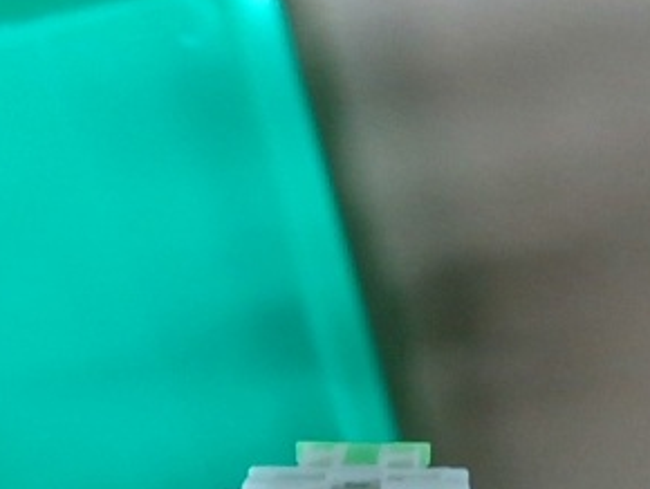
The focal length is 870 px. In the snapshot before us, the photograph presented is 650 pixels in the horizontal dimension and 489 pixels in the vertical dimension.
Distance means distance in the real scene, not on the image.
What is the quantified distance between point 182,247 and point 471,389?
110 millimetres

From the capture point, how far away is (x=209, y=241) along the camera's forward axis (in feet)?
0.971

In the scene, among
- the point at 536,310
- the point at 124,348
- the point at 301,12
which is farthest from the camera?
the point at 124,348

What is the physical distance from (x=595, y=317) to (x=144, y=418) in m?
0.164

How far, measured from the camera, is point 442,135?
27.3 centimetres

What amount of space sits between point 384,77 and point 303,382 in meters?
0.111

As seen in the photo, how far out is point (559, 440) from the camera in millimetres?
303

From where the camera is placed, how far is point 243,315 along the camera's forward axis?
30.3cm

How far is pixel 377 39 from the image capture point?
26.7cm

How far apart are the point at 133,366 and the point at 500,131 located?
15.3 centimetres

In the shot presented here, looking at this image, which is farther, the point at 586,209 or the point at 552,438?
the point at 552,438

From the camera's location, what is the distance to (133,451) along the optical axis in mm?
330

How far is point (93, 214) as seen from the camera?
0.981ft

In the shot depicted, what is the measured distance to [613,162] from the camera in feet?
0.877

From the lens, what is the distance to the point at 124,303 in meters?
0.309

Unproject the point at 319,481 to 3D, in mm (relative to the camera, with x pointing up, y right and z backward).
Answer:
(-38, -1, -142)

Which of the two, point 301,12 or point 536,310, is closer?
point 301,12

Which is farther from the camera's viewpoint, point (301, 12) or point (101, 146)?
point (101, 146)

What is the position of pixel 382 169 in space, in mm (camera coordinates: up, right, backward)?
(24, 19, -280)

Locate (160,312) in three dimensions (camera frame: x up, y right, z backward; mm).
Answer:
(-23, -56, -308)

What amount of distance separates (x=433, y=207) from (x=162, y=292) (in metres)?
0.098

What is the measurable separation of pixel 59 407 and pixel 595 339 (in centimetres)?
19.3

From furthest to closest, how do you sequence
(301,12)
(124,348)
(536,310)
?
(124,348)
(536,310)
(301,12)
